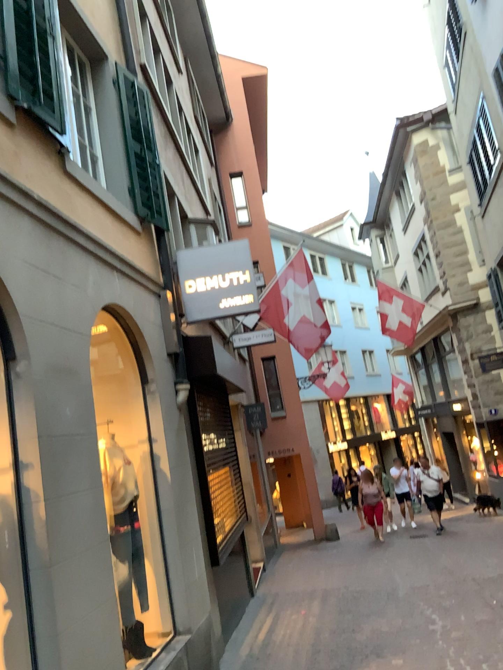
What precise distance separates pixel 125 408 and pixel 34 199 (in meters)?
2.08

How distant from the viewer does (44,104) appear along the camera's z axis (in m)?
3.59

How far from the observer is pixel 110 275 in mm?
4336

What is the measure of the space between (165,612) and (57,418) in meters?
2.17

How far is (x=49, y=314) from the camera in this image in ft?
10.6

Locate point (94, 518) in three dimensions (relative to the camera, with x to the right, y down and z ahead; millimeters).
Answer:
(-912, 1115, 3281)

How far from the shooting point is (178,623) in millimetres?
4449

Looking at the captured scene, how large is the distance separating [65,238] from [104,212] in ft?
3.11

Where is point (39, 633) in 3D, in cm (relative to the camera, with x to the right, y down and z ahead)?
(-102, 148, 272)

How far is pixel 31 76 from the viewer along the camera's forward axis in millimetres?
3551

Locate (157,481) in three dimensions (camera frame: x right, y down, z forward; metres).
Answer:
(-0.79, 1.30, 4.73)

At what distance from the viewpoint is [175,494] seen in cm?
483

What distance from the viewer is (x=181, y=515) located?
15.7 feet

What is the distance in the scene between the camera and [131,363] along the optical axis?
478 cm

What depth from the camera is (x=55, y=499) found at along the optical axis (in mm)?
2916
